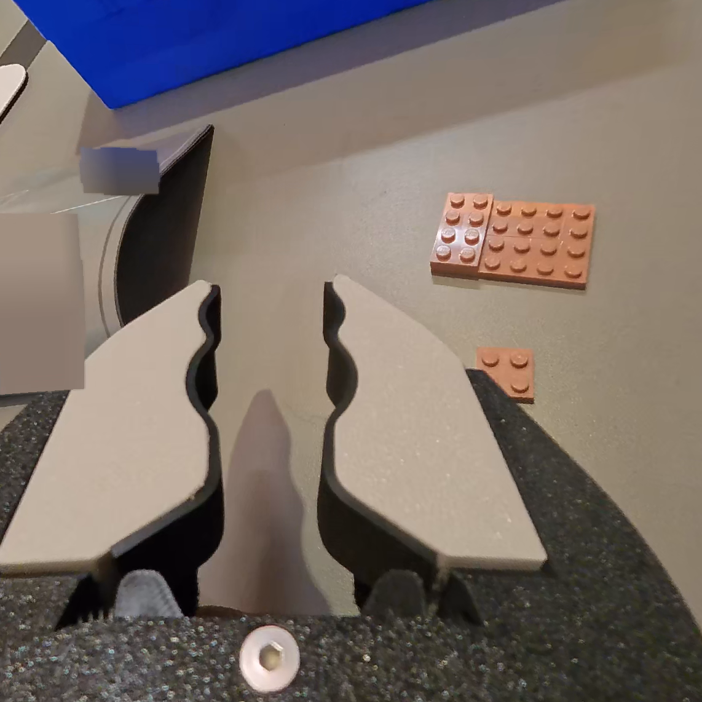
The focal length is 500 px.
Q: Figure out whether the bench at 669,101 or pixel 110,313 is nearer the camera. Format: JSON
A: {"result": "pixel 110,313"}
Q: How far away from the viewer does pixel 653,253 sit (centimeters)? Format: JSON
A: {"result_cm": 17.3}
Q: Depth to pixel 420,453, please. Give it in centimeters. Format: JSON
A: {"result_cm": 8.1}
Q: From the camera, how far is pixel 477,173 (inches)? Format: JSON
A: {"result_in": 7.9}
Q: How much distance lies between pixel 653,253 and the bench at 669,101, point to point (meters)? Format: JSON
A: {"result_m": 0.069}
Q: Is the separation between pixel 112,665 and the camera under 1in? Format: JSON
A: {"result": false}
